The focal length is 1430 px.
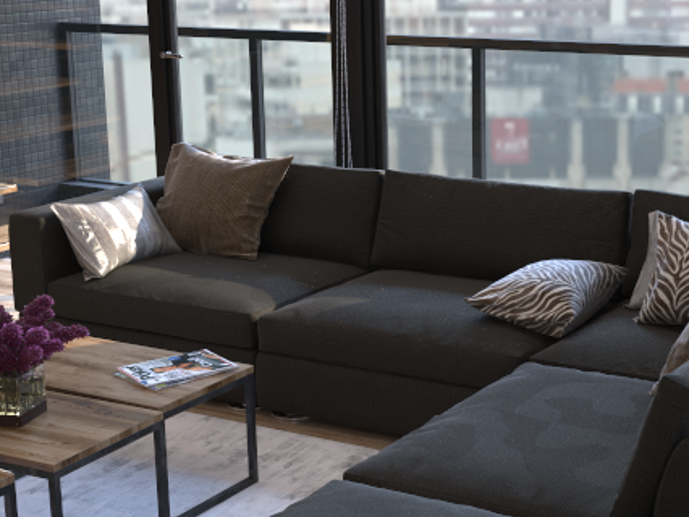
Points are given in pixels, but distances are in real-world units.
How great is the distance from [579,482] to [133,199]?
2.62 metres

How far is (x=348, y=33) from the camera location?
5692 millimetres

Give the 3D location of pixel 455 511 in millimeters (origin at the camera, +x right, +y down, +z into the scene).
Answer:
(235, 536, 3034)

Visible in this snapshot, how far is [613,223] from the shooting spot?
4661mm

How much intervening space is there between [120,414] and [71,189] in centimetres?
320

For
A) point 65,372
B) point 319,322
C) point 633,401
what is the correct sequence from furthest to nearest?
point 319,322, point 65,372, point 633,401

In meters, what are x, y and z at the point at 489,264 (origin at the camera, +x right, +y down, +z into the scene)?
(0.49, 0.02, 4.87)

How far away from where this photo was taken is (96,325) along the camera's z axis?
16.5ft

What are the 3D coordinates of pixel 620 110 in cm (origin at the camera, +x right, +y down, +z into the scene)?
(101, -54, 517)

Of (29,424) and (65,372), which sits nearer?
(29,424)

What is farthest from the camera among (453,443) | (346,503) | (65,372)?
(65,372)

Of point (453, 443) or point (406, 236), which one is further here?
point (406, 236)

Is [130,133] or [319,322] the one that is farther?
[130,133]

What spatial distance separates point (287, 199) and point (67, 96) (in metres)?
1.74

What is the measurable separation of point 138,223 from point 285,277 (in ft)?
1.99

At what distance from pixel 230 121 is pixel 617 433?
3.18 m

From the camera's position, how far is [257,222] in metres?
5.29

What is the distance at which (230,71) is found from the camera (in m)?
6.13

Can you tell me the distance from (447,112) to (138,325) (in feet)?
4.94

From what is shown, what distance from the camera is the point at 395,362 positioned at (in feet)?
14.3

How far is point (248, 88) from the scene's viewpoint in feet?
20.0

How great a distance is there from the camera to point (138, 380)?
395cm

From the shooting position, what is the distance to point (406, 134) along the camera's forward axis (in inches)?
225
